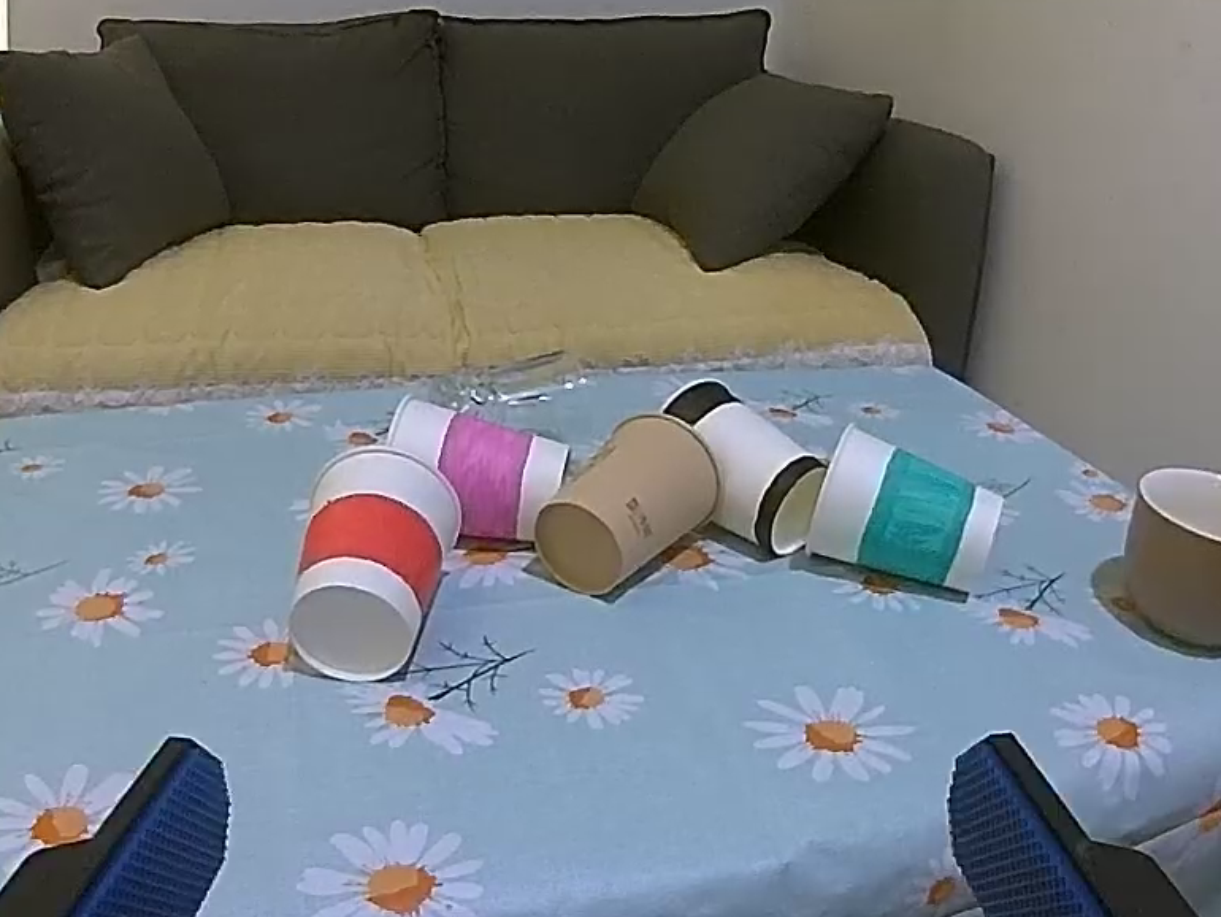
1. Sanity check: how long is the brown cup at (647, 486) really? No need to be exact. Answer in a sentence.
I'd put the brown cup at (647, 486) at 10 cm.
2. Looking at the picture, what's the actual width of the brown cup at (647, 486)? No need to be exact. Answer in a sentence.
I'd estimate 6 cm.
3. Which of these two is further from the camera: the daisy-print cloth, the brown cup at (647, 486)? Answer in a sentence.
That would be the brown cup.
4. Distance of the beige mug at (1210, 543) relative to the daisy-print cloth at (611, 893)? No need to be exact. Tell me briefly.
approx 33 cm
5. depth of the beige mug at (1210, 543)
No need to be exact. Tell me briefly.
About 41 cm.
